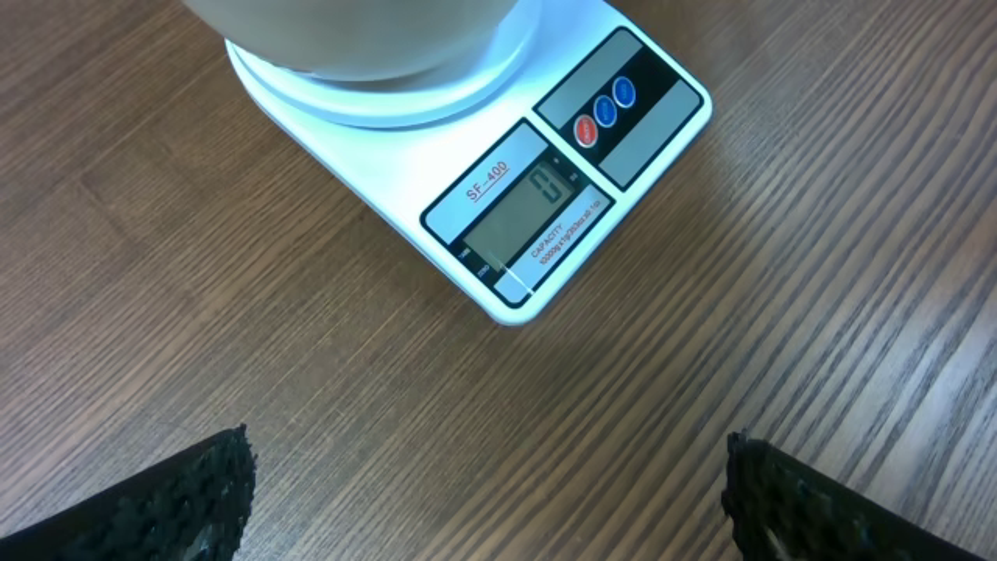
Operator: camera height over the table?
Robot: The camera is at 0.215 metres.
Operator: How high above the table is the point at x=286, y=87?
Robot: Its height is 0.036 metres.
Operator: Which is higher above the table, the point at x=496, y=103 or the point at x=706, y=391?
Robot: The point at x=496, y=103 is higher.
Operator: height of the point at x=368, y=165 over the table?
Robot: It's 0.022 metres up.
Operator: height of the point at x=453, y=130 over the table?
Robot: It's 0.024 metres up.
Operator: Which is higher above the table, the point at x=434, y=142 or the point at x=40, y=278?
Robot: The point at x=434, y=142 is higher.
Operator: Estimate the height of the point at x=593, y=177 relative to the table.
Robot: Its height is 0.018 metres.
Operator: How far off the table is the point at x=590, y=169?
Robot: Its height is 0.018 metres.
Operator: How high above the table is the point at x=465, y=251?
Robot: It's 0.020 metres up.
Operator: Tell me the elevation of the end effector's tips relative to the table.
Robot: I'd estimate 0.114 metres.
